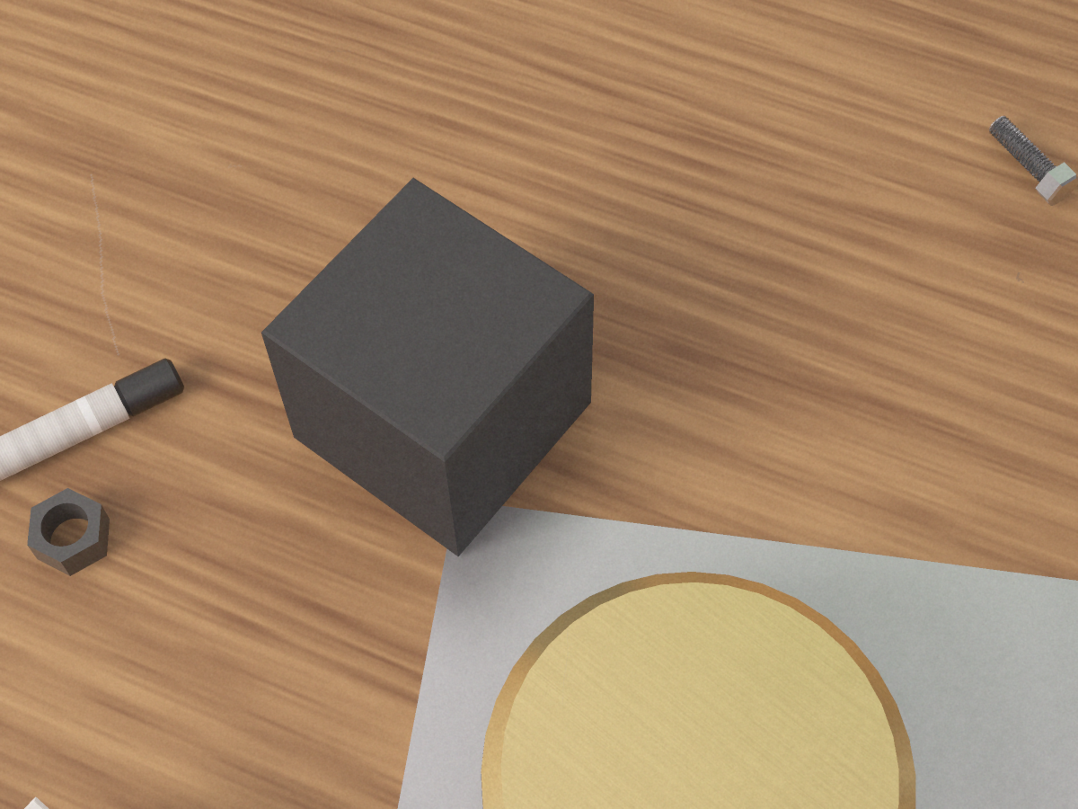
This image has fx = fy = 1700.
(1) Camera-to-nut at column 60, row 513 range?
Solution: approx. 15.4 inches
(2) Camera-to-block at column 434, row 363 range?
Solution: approx. 14.0 inches
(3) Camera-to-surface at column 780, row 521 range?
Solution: approx. 15.5 inches
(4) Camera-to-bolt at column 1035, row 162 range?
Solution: approx. 17.0 inches
